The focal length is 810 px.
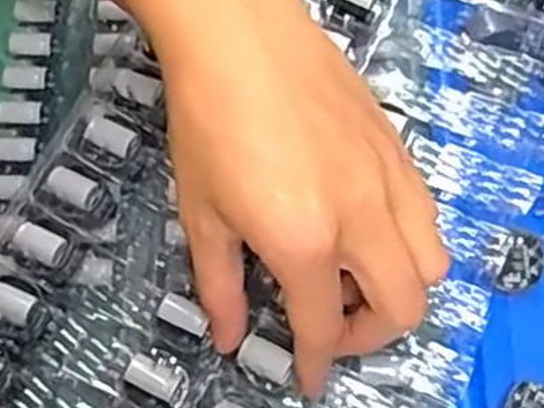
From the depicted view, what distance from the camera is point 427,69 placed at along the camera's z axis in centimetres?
38.2

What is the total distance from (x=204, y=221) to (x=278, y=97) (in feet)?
0.164

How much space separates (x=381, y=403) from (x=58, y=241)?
148 millimetres

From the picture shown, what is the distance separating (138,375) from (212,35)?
13.6 cm

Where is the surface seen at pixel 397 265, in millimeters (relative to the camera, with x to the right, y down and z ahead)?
(43, 21, 278)

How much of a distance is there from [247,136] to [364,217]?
0.153ft

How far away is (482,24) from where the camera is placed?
0.394 meters

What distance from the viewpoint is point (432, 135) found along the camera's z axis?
36.7cm

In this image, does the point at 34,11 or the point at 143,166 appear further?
the point at 34,11

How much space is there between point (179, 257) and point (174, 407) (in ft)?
0.234

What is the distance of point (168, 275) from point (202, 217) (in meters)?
0.085

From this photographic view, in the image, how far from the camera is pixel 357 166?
26.5cm

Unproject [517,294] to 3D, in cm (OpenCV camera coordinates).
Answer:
(10.7, 3.9, 35.9)

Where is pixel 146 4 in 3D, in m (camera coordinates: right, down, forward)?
(-0.042, -0.067, 0.269)

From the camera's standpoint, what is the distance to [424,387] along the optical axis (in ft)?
1.066

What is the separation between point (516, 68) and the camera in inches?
15.09

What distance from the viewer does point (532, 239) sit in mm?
363

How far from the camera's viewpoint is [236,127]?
0.256m

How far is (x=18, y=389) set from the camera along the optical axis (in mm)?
328
